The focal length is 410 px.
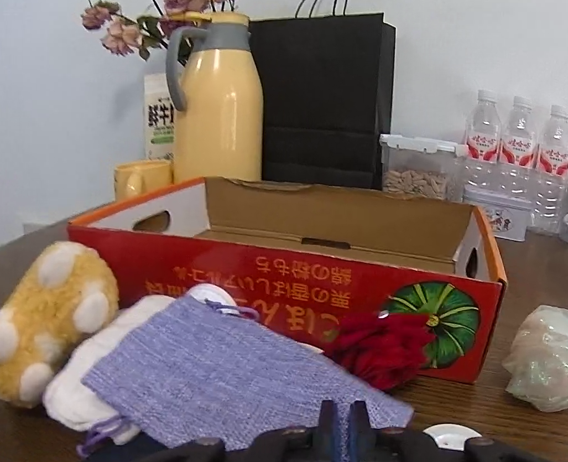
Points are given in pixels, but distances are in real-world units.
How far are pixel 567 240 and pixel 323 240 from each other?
0.435m

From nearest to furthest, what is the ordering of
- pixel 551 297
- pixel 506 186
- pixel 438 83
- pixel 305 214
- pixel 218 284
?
pixel 218 284
pixel 551 297
pixel 305 214
pixel 506 186
pixel 438 83

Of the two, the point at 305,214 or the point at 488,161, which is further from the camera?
the point at 488,161

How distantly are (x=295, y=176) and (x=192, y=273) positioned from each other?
448 millimetres

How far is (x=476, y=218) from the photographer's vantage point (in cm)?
37.8

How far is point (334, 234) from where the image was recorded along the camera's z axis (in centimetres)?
47.3

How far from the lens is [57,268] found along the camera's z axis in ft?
0.688

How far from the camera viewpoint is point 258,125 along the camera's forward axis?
627 mm

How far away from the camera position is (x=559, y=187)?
1.857 feet

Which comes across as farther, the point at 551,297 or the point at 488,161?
the point at 488,161

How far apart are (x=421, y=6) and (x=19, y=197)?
1372 millimetres

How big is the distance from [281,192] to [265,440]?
1.342 ft

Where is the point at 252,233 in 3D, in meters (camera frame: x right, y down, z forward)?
(-0.039, 0.003, 0.508)

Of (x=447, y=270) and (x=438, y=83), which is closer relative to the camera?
(x=447, y=270)

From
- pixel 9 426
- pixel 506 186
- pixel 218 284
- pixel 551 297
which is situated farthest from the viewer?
pixel 506 186

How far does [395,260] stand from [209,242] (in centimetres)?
24.4

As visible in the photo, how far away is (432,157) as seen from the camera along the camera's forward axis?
0.574 meters

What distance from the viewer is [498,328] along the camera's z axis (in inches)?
11.57

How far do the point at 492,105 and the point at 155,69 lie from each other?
73.6cm

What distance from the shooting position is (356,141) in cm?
63.9

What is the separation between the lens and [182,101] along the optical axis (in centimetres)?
56.8

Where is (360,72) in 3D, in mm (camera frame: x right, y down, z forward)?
(111, -254, 610)

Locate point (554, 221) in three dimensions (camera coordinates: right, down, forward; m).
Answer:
(0.454, -0.036, 0.594)
